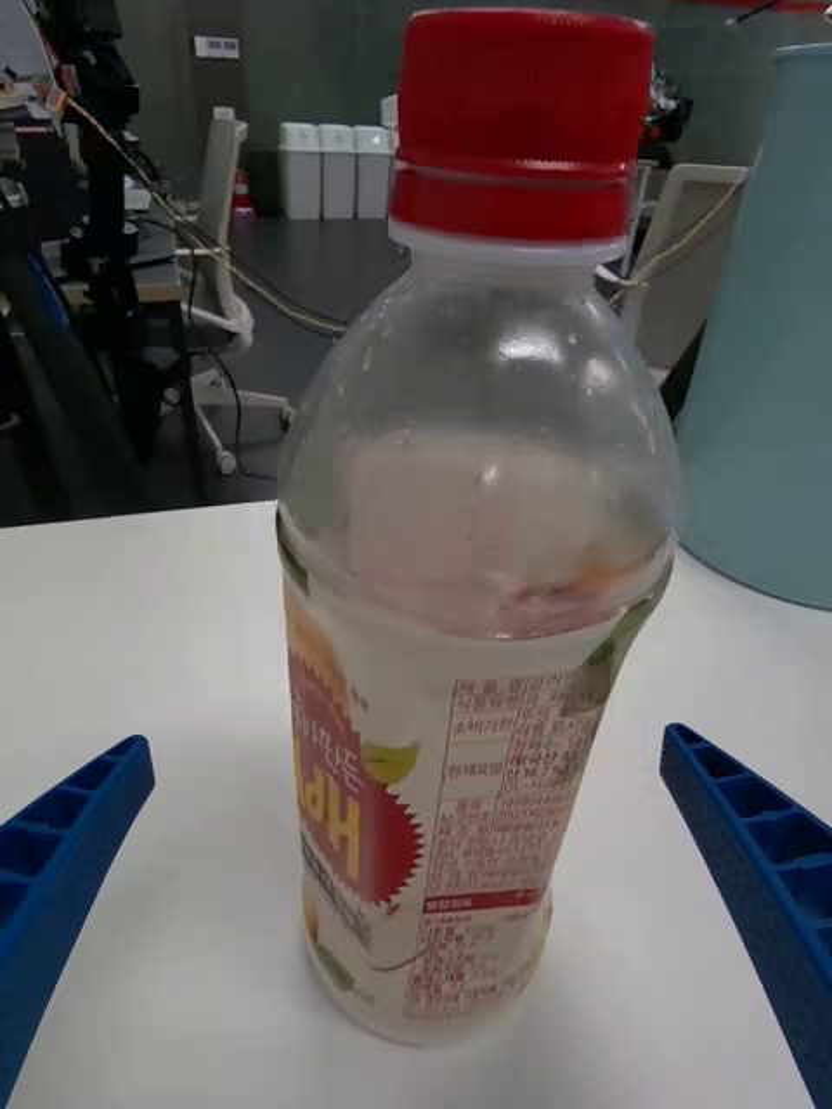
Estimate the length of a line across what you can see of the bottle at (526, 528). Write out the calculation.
Physical size ≈ 6.1 cm
Edges: (278, 518), (667, 535)
Size in the image = √((667 - 278)² + (535 - 518)²) = 389 px
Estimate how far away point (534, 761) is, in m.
0.114
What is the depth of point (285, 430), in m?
2.353
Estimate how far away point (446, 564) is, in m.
0.091
